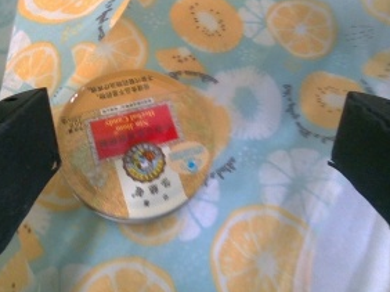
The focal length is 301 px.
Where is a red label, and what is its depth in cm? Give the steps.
Pixel: (133, 129)
Edge pixels: (94, 141), (173, 121)
Apparent span = sqrt((173 - 94)^2 + (141 - 121)^2) = 81 px
Actual span ≈ 3.6 cm
Depth = focal length * actual span / apparent span = 301 * 3.6 / 81 = 13.4 cm
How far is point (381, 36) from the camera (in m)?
0.189
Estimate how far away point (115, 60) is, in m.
0.171
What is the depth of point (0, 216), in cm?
6.7
